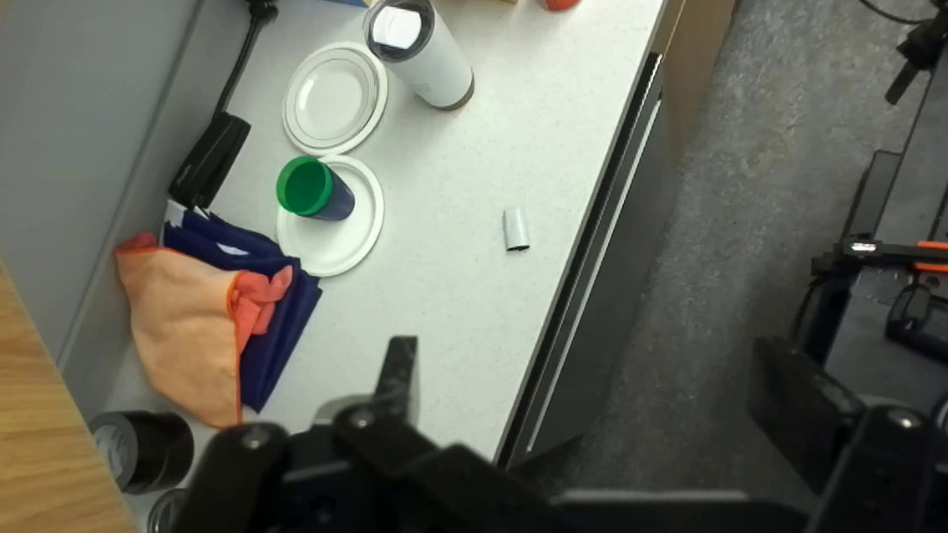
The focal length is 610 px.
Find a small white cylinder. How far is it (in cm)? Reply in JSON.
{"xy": [514, 228], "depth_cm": 74.5}
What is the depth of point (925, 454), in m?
0.10
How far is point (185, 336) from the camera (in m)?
0.82
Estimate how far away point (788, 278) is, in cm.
136.8
